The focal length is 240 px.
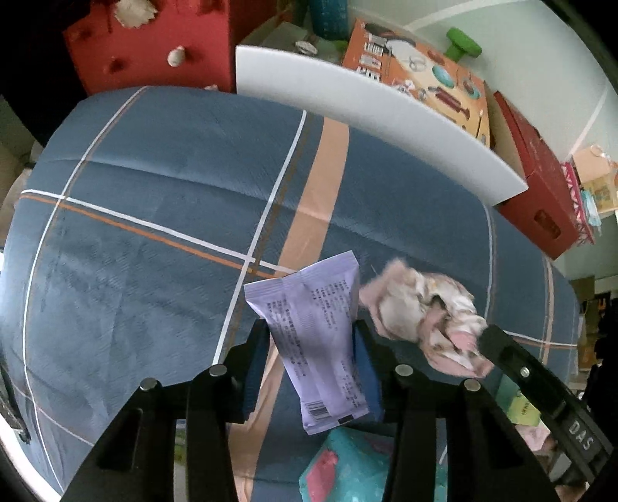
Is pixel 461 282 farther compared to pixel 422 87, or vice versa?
pixel 422 87

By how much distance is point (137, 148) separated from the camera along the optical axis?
0.15 meters

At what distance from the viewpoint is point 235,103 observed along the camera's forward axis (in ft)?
0.59

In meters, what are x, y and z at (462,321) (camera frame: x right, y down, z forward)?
(0.095, 0.034, 0.120)

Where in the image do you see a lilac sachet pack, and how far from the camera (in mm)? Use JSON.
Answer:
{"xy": [315, 340], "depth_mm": 112}

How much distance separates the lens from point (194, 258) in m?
0.15

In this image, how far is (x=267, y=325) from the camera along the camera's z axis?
11.4 centimetres

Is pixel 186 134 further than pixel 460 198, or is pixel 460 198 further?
pixel 460 198

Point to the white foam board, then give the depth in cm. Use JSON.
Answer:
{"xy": [371, 116], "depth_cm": 20.9}

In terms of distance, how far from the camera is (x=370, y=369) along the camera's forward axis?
8.1 centimetres

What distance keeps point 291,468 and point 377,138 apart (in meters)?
0.31

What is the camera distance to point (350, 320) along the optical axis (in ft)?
0.37

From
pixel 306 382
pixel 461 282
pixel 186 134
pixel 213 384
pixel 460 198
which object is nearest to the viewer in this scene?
pixel 213 384

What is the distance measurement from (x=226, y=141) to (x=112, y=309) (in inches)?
6.18

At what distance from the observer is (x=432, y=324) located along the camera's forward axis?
0.13 m

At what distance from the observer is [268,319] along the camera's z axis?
0.11 meters

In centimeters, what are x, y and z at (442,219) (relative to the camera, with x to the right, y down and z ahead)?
(12.9, -4.4, 20.0)

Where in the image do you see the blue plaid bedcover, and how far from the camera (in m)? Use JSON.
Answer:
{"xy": [155, 216], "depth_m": 0.143}

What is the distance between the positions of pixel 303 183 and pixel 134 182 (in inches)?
5.39

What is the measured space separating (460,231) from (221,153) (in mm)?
233
